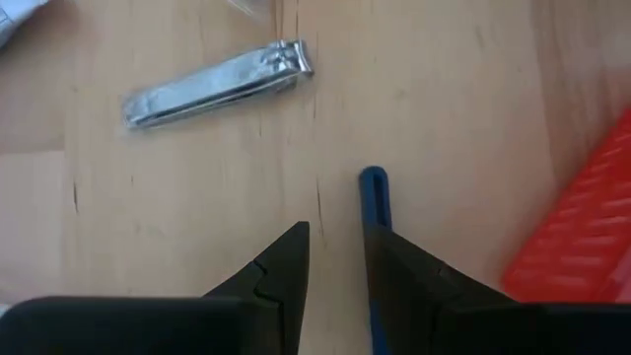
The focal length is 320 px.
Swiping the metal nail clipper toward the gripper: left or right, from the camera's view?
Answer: right
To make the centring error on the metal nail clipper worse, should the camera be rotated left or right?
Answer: right
